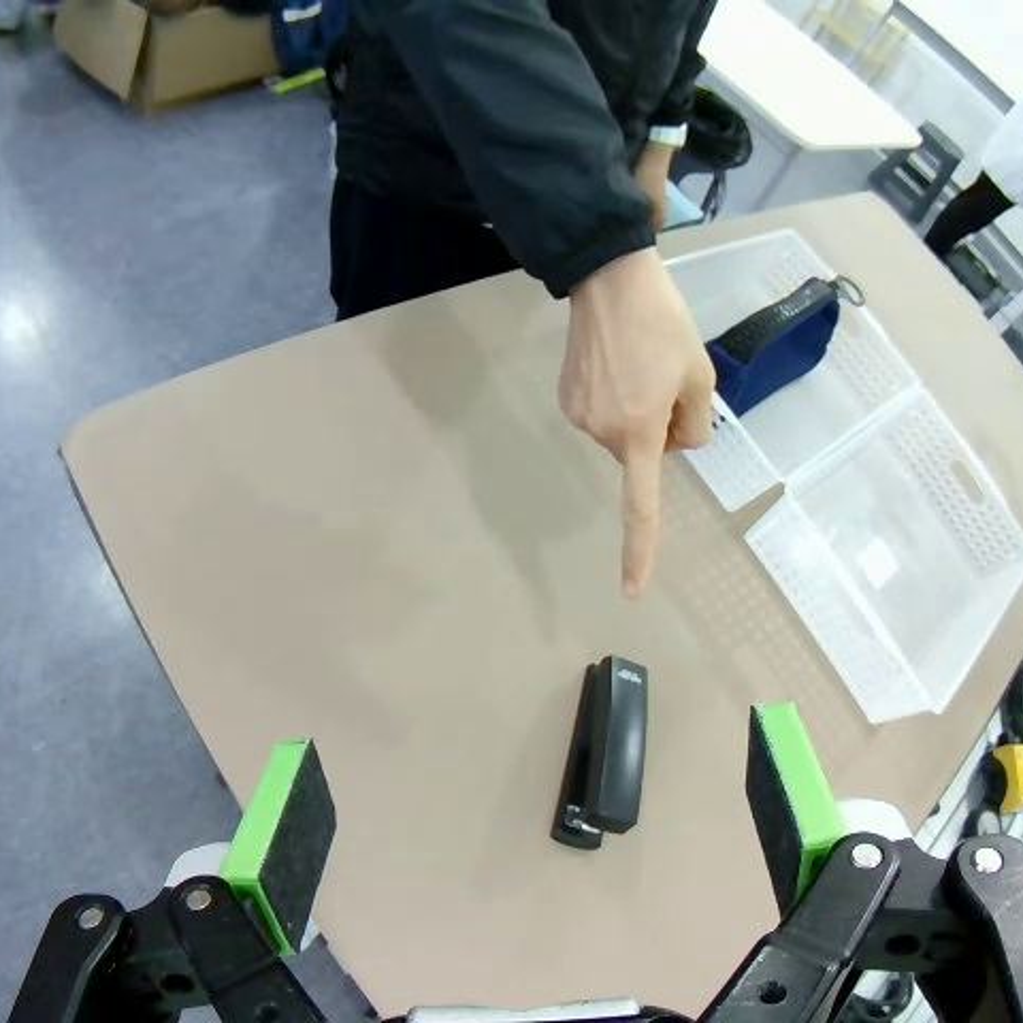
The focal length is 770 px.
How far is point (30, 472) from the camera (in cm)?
134.1
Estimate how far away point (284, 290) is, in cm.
173.4
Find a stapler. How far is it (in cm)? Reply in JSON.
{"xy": [606, 747], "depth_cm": 43.5}
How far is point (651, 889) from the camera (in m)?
0.45
